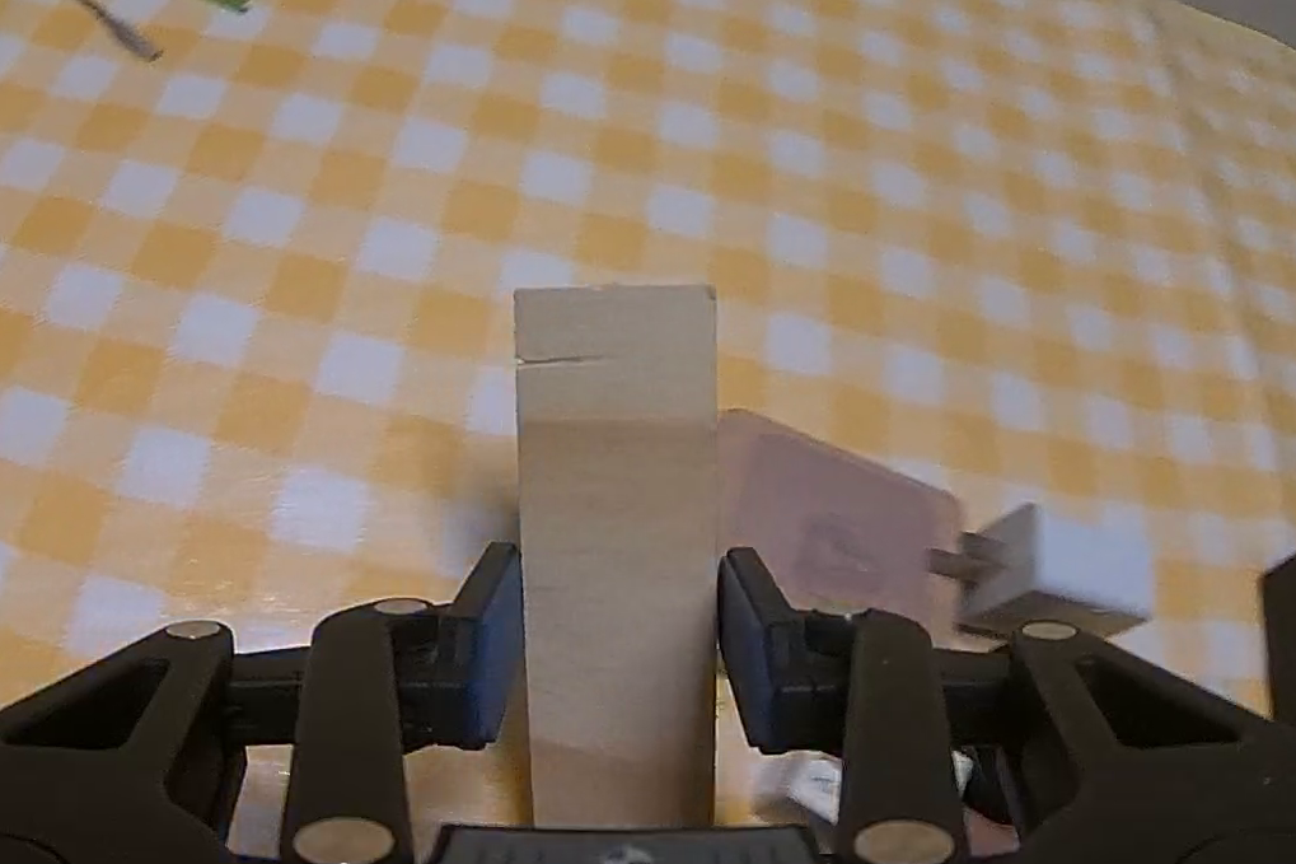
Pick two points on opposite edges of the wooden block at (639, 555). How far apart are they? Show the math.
Physical size ≈ 2.8 cm
Edge pixels: (522, 558), (718, 554)
Apparent size = sqrt((718 - 522)^2 + (558 - 554)^2) = 196 px
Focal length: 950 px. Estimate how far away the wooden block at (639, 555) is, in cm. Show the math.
Distance from the camera = focal length * physical size / apparent size = 950 * 2.8 / 196 = 13.6 cm
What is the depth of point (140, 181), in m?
0.24
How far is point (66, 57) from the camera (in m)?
0.26
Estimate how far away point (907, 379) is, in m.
0.28
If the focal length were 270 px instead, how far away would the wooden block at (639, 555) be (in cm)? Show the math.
Distance from the camera = focal length * physical size / apparent size = 270 * 2.8 / 196 = 3.9 cm
